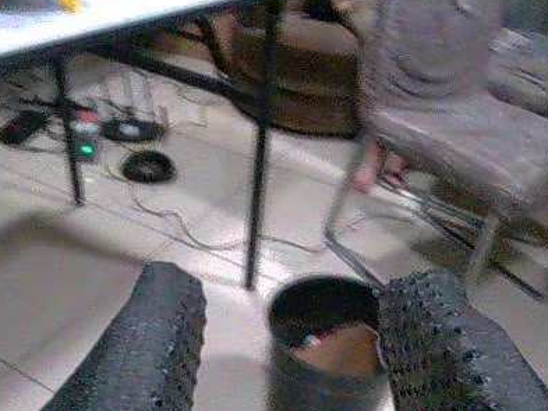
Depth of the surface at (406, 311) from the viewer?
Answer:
95 millimetres
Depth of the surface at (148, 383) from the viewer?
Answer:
65 millimetres
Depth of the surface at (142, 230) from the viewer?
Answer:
1495 millimetres
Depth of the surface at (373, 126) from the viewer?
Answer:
1295 millimetres
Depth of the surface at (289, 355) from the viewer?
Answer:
854 millimetres
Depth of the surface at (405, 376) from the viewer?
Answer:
92 millimetres
